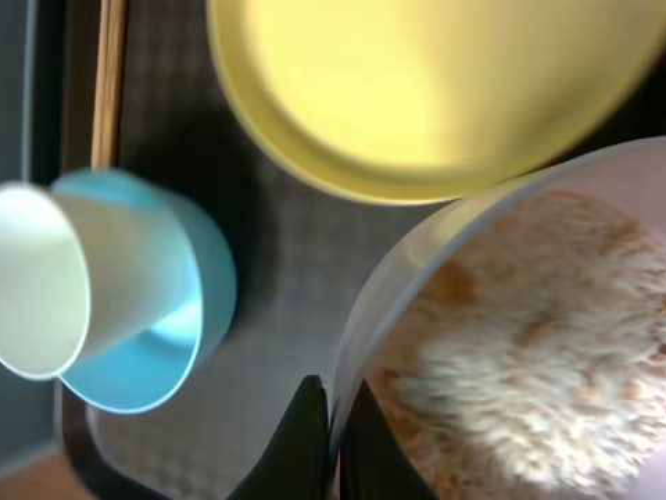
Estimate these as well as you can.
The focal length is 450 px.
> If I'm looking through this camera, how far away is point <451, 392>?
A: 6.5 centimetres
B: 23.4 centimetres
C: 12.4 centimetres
C
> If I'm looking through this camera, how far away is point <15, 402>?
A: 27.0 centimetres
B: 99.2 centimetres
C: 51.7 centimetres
A
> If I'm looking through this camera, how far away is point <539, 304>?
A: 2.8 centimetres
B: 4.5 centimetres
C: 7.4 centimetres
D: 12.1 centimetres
D
